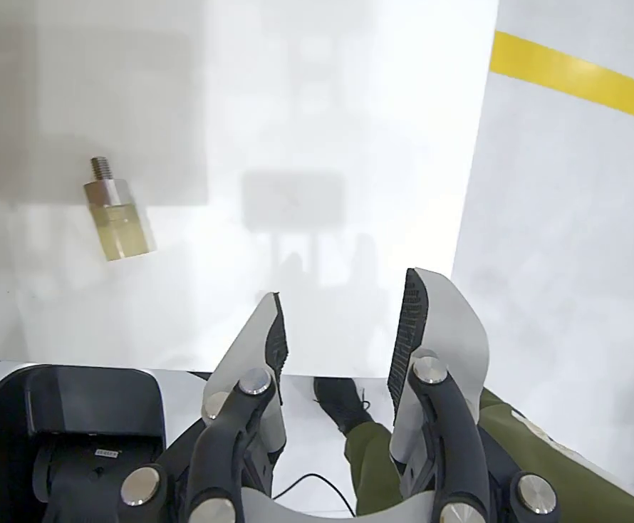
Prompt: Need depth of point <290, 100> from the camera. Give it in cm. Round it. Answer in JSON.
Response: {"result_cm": 23}

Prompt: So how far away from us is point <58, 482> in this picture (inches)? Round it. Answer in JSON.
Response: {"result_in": 22}

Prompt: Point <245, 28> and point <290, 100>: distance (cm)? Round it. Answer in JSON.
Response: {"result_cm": 5}

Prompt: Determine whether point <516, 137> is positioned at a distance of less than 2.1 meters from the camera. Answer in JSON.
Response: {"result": true}

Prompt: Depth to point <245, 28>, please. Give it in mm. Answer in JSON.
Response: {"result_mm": 228}

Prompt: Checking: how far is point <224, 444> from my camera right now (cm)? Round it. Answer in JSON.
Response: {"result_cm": 7}

